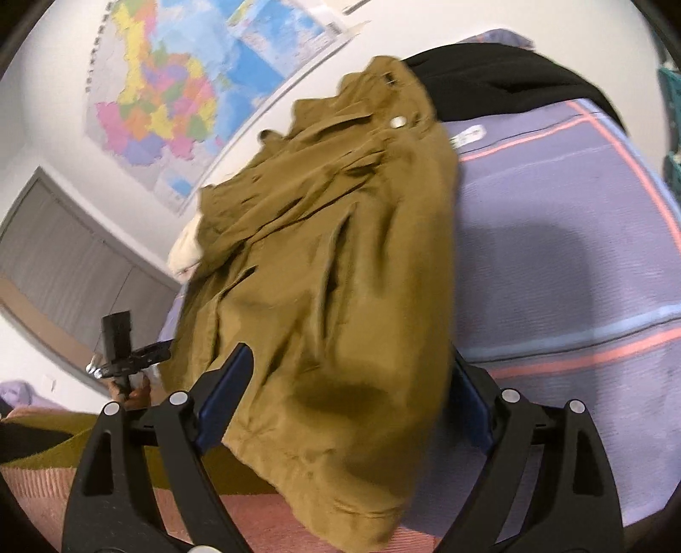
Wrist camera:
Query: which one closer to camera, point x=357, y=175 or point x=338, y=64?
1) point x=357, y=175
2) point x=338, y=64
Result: 1) point x=357, y=175
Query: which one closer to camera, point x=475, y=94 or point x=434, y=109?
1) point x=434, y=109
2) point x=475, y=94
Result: 2) point x=475, y=94
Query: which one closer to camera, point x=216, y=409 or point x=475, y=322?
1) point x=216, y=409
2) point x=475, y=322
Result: 1) point x=216, y=409
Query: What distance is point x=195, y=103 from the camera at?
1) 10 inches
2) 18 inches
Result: 2) 18 inches
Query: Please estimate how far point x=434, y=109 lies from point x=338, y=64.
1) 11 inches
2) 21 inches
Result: 1) 11 inches
